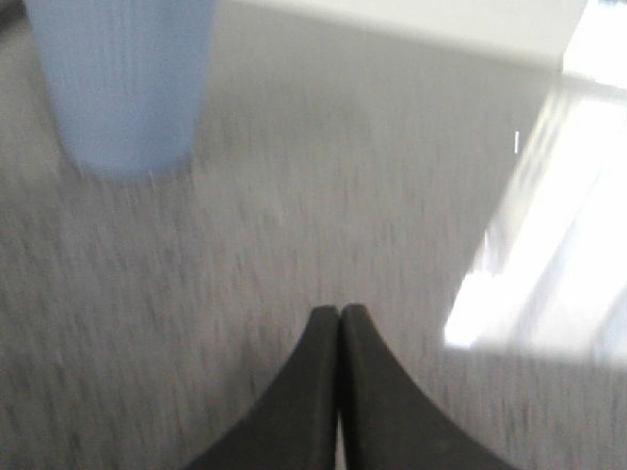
**Question:** How far does the camera sit from the pale blue ribbed cup at (122, 25)?
1. 12 centimeters
2. 46 centimeters
3. 29 centimeters
4. 19 centimeters
**Answer:** 4.

**Question:** Is the pale blue ribbed cup at (122, 25) leftwards compared to the claw?
1. Yes
2. No
**Answer:** 1.

